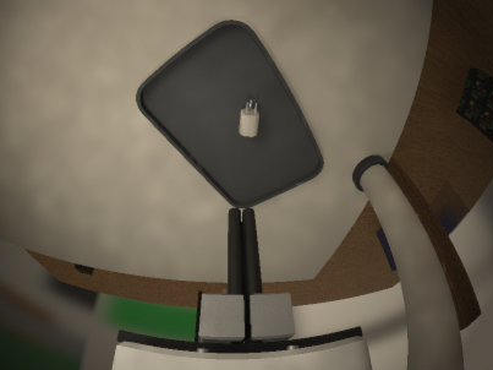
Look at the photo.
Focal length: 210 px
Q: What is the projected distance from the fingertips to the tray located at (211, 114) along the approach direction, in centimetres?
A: 23.0 centimetres
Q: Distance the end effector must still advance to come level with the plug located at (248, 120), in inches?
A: 7.7 inches
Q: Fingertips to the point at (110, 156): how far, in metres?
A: 0.353 metres
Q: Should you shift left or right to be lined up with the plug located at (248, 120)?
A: Right
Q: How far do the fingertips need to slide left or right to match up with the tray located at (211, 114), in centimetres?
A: Left 3.6 centimetres
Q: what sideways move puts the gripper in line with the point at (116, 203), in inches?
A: Left 11.1 inches
